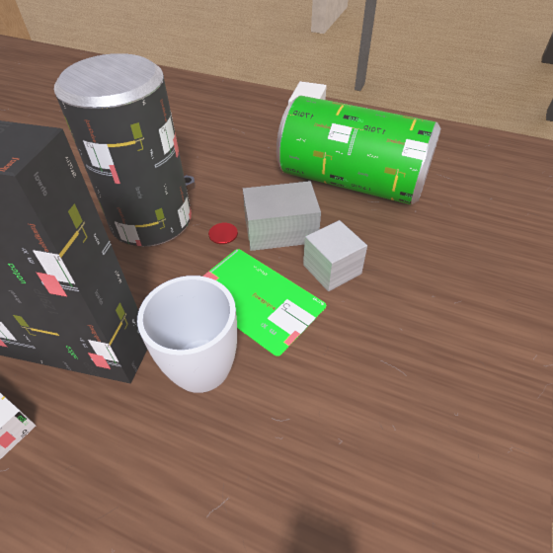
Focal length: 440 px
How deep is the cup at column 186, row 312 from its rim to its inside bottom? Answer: roughly 5.3 centimeters
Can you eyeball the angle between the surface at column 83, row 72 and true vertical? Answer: roughly 90 deg
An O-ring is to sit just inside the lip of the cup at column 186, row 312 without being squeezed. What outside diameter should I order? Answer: roughly 4.6 centimeters
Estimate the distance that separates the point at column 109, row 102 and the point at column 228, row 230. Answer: roughly 13.2 centimeters
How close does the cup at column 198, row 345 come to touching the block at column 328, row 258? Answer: roughly 7.7 centimeters
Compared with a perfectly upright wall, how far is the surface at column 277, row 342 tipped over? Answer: roughly 90 deg
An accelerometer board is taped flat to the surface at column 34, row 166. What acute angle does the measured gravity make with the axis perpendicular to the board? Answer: roughly 89 deg
